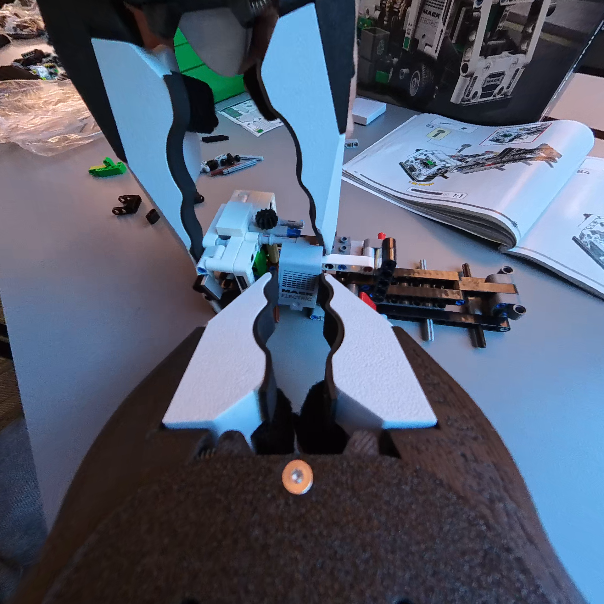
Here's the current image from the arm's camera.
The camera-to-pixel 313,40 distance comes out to 9.2 centimeters.
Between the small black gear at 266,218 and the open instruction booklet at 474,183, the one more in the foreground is the small black gear.
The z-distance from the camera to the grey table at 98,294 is 21.9 centimeters.
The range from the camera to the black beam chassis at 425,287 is 18.0 centimeters.
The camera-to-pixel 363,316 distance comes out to 10.0 centimeters.
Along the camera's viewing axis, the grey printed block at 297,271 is 14.5 centimeters out.
